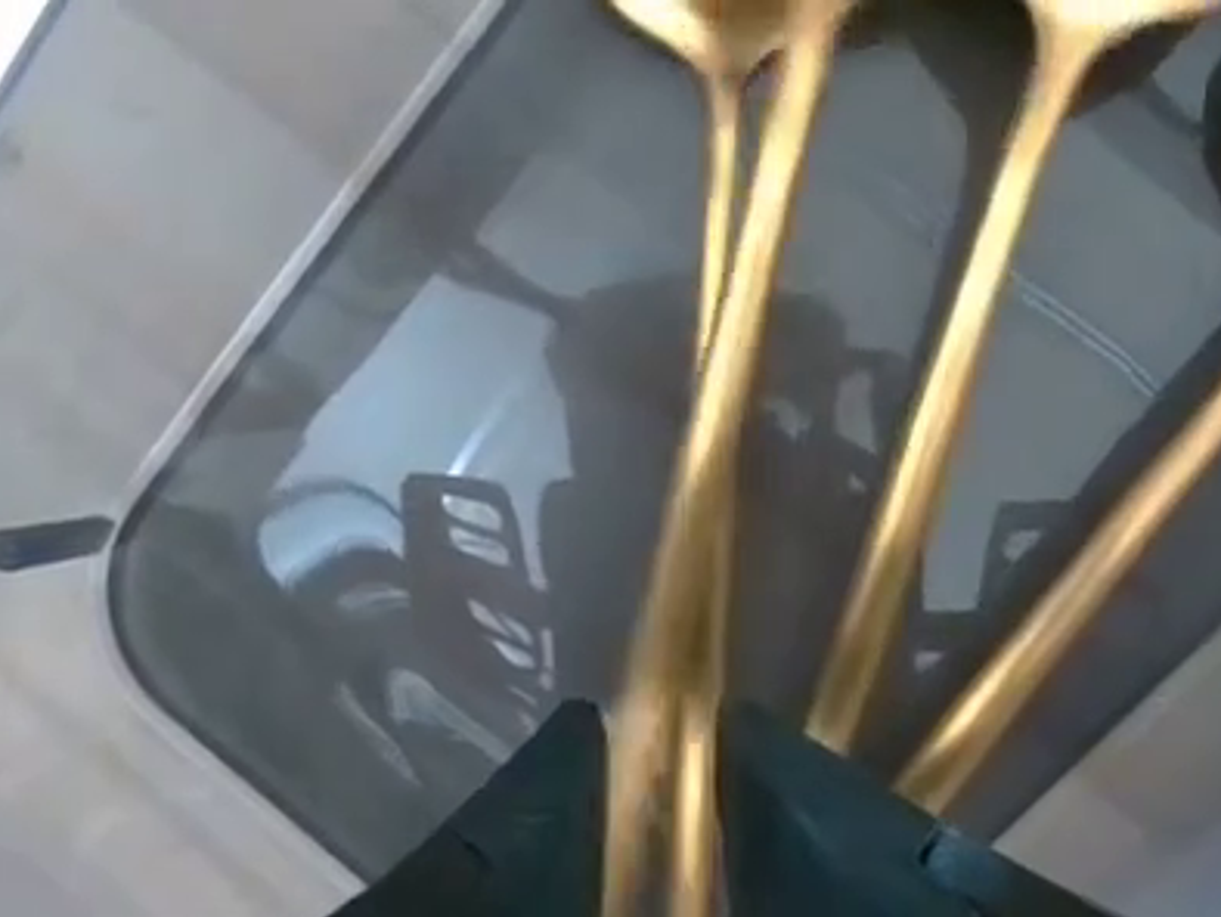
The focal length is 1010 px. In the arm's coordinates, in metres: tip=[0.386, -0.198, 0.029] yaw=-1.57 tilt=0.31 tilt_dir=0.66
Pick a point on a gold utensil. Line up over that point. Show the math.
Gold utensil: at (686, 590)
Spot straight below the gripper: (694, 688)
Offset right in the image ≈ -0.001 m
Offset up in the image ≈ 0.013 m
Image right, in the arm's axes = (cos(yaw), sin(yaw)) = (cos(-1.57), sin(-1.57)) = (0.001, -1.000)
Image up, in the arm's axes = (-sin(yaw), cos(yaw)) = (1.000, 0.001)
Move = offset right · image right + offset up · image up = -0.001 · (0.001, -1.000) + 0.013 · (1.000, 0.001) = (0.013, 0.001) m
New position = tip + move = (0.386, -0.198) + (0.013, 0.001) = (0.399, -0.197) m
Distance to move = √(0.013² + 0.001²) = 0.013 m
Lined up already (within 0.02 m)? 0.013 < 0.02, so yes
